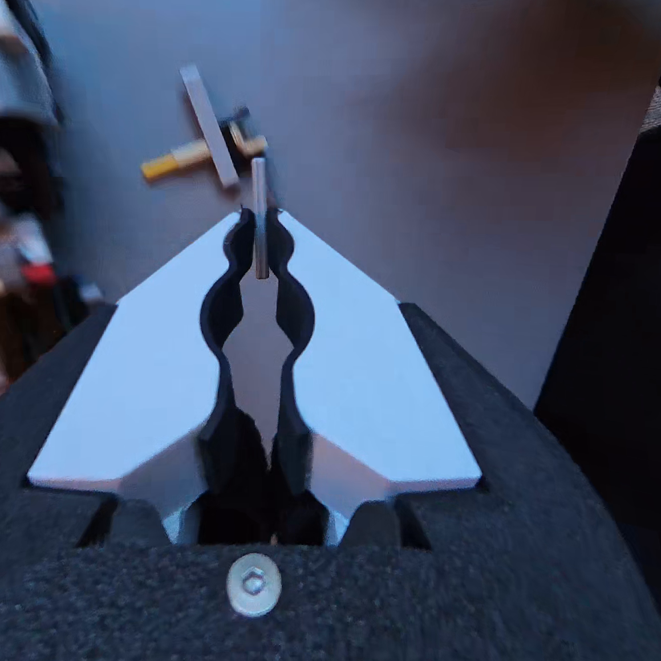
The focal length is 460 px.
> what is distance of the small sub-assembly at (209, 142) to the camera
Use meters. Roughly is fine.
I'd estimate 0.19 meters.
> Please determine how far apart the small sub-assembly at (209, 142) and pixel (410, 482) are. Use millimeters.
approx 172 millimeters
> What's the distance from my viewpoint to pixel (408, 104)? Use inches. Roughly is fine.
Roughly 9 inches.
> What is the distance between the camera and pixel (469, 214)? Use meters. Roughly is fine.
Maybe 0.25 meters.
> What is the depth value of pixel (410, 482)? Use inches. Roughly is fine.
Close to 3 inches.
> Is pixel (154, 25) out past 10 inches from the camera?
No
